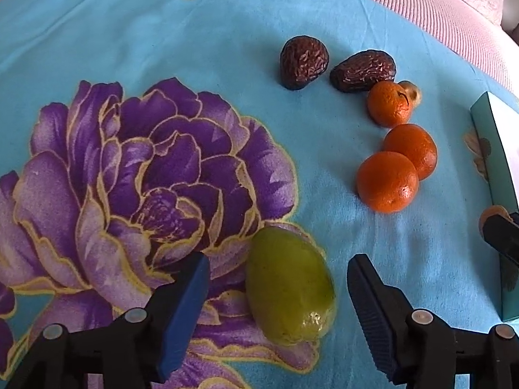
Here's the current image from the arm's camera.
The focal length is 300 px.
Prompt: Suppose scene points in front of the lens get negative z values. Which object's z is the minimum of the two, the green mango at column 290, row 291 or the small brown fruit at column 304, row 57?
a: the green mango
b: the small brown fruit
Response: b

Prompt: With two side-by-side cameras at this spot, which would have the smaller pixel offset between views: the green mango at column 290, row 291 or the small brown fruit at column 304, row 57?
a: the small brown fruit
b: the green mango
Response: a

